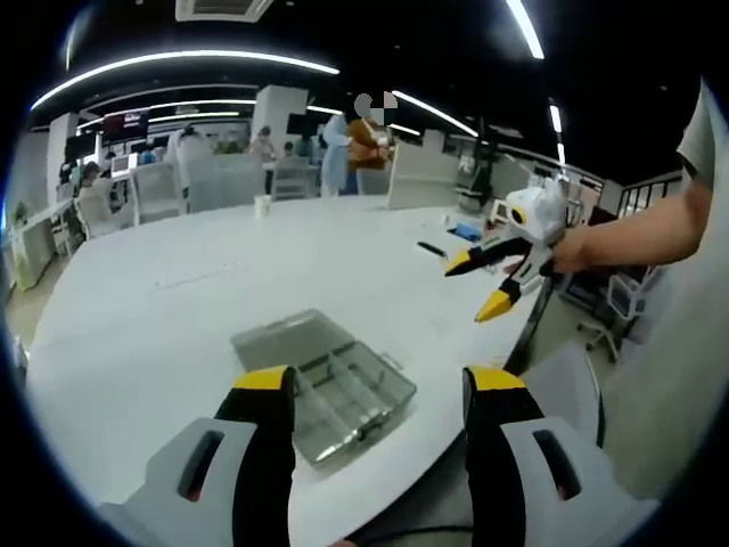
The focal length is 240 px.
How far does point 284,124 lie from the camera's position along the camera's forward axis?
3.852 meters

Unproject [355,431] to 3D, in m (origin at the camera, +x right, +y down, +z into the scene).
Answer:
(-0.020, 0.173, 0.208)

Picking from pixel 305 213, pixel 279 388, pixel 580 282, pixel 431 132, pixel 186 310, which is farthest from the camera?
pixel 431 132

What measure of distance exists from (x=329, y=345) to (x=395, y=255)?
436 mm

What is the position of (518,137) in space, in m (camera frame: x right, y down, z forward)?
(3.338, -2.958, 4.302)

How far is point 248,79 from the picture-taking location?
10.804ft

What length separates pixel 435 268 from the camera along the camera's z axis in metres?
0.707

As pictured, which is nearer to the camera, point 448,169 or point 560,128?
point 448,169

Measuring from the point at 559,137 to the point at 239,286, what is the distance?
6178 millimetres

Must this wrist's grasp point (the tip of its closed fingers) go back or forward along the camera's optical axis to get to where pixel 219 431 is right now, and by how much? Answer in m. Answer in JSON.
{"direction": "back", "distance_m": 0.077}

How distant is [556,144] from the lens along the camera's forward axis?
3.826 meters

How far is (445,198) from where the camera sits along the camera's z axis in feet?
5.450

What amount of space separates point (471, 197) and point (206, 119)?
522.4 cm

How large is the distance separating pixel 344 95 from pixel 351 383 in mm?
5432

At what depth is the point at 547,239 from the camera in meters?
0.247

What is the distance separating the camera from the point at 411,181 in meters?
1.307

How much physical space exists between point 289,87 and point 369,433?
5.285 meters

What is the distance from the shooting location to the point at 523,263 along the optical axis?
0.273m

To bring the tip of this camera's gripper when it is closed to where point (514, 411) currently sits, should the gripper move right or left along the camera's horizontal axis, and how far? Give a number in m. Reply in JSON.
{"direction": "right", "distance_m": 0.053}

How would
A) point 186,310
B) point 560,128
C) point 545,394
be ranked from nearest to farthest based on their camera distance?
point 545,394, point 186,310, point 560,128

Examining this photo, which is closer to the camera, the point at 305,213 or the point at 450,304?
the point at 450,304

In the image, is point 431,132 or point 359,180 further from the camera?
point 431,132

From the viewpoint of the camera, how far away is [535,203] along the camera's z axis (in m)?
0.239

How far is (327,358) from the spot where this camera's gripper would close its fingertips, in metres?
0.206

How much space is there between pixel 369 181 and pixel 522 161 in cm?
477.3

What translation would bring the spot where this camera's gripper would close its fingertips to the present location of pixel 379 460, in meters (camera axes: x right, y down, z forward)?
(0.008, 0.181, 0.092)

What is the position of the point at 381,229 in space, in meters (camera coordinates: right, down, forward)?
(0.024, -0.140, 0.953)
